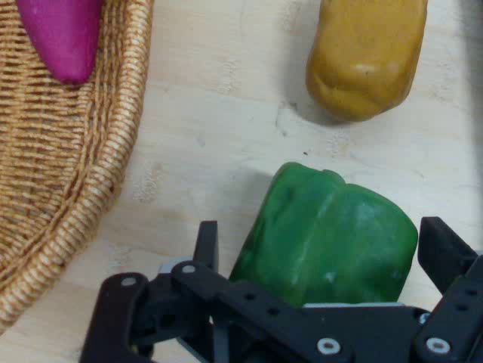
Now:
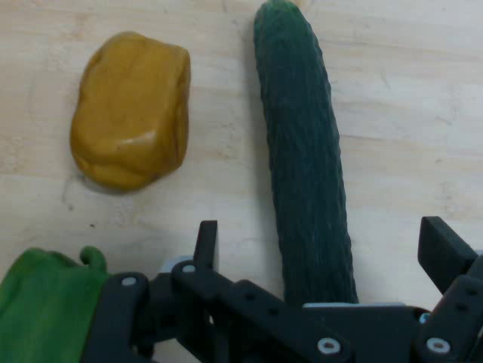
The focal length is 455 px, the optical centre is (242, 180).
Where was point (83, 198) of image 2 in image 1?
[295, 125]
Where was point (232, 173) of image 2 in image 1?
[448, 116]
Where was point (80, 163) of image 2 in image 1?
[317, 87]
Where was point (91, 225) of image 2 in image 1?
[304, 153]
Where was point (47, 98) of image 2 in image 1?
[258, 22]
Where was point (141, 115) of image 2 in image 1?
[390, 40]
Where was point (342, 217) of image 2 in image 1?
out of view
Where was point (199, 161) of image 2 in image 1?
[412, 100]
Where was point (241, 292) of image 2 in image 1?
on the gripper
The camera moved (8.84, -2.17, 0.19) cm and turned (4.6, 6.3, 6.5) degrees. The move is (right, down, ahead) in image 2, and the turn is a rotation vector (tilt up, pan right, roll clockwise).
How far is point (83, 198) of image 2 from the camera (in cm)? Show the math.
Match in image 1: (295, 125)
Lens distortion: small
Without the rotation = (295, 125) rotated by (-4.6, -6.3, -6.5) degrees = (240, 159)
Shift in x = 240 - 83 = 157 px
Pixels from centre = 240 - 242 = -2 px
Depth = (focal length * move right - pixels from centre * move ahead) / shift = (455 * 8.84 - (-2) * 0.19) / 157 = (4022.2 - (-0.38)) / 157 = 4022.58 / 157 = 25.6 cm
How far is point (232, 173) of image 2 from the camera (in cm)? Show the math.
Match in image 1: (448, 116)
Lens distortion: small
Without the rotation = (448, 116) rotated by (-4.6, -6.3, -6.5) degrees = (383, 136)
Shift in x = 383 - 232 = 151 px
Pixels from centre = 383 - 242 = 141 px
Depth = (focal length * move right - pixels from centre * move ahead) / shift = (455 * 8.84 - 141 * 0.19) / 151 = (4022.2 - 26.79) / 151 = 3995.41 / 151 = 26.5 cm
